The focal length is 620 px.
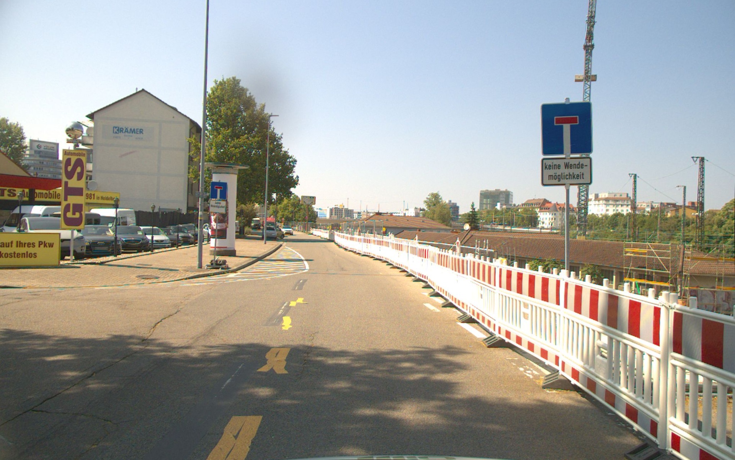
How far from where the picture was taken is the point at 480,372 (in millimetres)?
6827

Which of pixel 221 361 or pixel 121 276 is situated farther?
pixel 121 276

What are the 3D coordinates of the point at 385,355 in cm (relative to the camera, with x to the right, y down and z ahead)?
(14, 149, 750)

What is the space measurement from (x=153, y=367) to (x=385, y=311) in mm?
5476

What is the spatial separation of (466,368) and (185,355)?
10.9 ft

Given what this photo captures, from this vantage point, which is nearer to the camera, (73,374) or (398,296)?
(73,374)

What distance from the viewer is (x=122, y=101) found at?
6761 centimetres

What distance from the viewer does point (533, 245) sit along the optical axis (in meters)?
71.3

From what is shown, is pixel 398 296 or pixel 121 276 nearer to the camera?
pixel 398 296

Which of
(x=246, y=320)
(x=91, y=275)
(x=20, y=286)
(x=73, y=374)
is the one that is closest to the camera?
(x=73, y=374)

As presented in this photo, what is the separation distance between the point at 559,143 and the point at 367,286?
32.7ft

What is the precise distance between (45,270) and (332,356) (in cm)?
1575

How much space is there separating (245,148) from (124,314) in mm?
57739

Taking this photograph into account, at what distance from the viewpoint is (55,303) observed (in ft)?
40.3

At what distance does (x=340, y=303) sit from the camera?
1279 cm

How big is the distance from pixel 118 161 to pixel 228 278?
54.4 metres

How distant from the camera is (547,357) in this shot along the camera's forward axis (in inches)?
269

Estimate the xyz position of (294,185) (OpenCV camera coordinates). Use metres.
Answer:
(-9.01, -4.47, 70.86)

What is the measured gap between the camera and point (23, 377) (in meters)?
6.21

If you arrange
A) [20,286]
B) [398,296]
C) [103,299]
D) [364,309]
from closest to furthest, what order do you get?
[364,309], [103,299], [398,296], [20,286]

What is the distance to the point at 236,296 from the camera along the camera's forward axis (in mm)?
13957

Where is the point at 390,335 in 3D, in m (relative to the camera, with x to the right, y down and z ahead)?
(0.24, 1.51, 8.98)

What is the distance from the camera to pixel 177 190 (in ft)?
225
